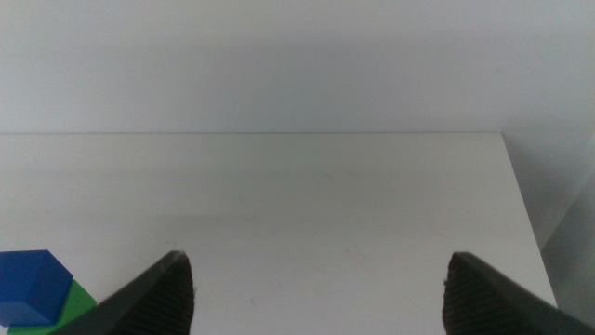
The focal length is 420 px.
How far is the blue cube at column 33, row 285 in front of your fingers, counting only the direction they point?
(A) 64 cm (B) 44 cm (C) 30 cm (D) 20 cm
D
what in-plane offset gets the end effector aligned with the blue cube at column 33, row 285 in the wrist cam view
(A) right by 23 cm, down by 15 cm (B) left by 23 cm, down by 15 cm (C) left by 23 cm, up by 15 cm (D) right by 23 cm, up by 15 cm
B
